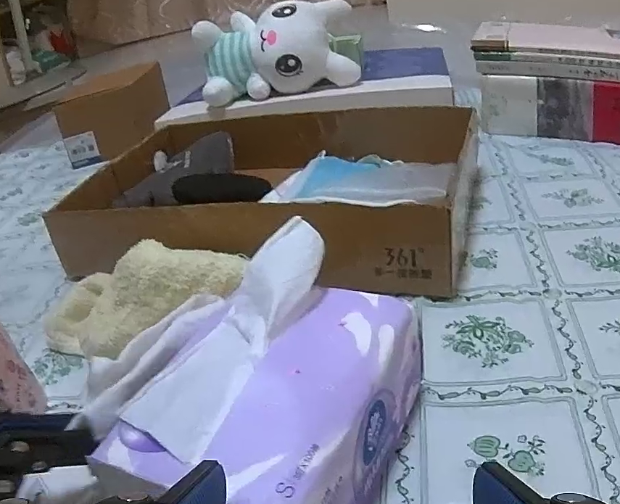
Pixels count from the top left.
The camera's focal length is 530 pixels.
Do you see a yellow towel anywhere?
Yes.

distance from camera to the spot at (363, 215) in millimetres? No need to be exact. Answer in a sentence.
The spot at (363, 215) sits about 325 mm away.

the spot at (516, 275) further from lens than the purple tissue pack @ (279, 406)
Yes.

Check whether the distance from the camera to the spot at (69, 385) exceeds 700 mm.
No.

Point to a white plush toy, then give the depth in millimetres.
(279, 51), 595 mm

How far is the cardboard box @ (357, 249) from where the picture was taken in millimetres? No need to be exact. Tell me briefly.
Depth: 340 mm.

